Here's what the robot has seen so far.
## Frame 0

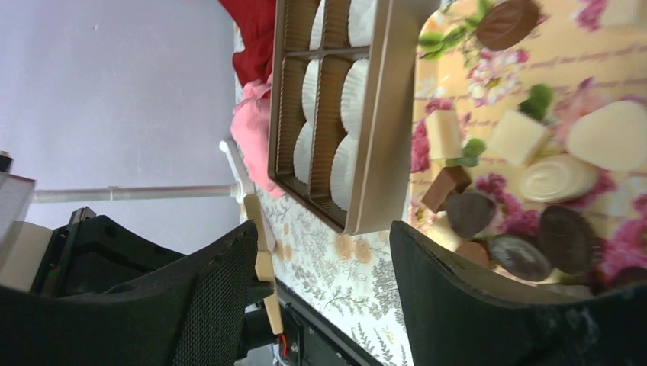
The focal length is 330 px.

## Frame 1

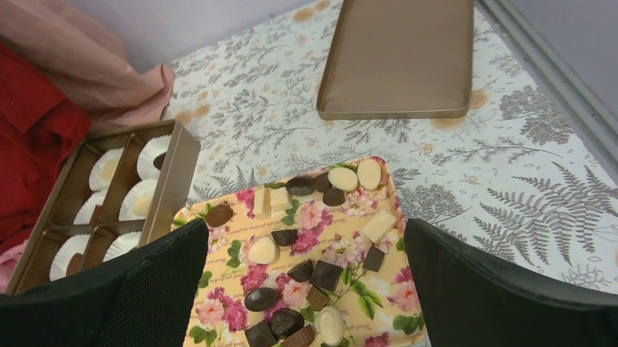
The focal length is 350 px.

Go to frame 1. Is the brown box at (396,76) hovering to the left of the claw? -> No
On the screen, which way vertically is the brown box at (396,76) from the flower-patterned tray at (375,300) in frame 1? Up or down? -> up
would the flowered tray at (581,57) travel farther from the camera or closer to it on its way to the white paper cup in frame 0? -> farther
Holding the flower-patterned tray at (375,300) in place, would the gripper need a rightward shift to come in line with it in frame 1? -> Yes
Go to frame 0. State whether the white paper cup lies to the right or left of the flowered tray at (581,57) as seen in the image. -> left
